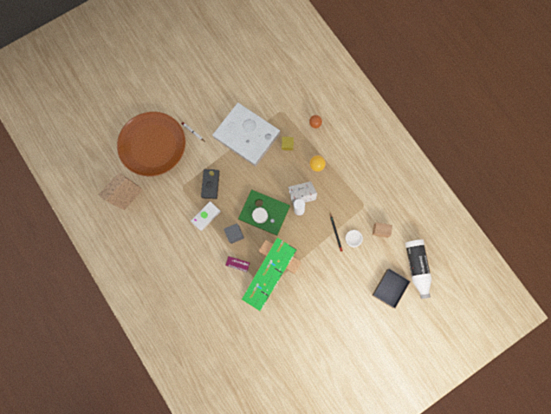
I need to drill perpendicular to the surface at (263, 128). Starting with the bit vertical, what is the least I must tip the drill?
1 deg.

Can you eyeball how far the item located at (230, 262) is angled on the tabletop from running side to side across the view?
18 deg.

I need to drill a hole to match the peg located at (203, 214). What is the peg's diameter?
0.9 in.

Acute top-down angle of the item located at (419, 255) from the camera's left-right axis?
82 deg.

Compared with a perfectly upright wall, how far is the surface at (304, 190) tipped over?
39 deg.

